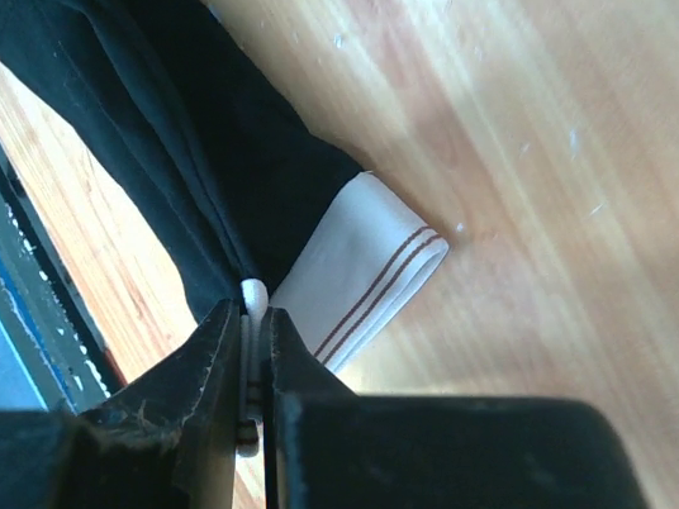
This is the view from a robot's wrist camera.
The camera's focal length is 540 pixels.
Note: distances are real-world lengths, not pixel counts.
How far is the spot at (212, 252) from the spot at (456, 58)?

Approximately 0.103 metres

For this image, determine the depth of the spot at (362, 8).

Approximately 0.162 metres

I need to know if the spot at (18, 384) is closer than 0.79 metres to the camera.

Yes

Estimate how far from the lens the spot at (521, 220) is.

Approximately 0.160 metres

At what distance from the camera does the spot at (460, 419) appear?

Approximately 0.035 metres

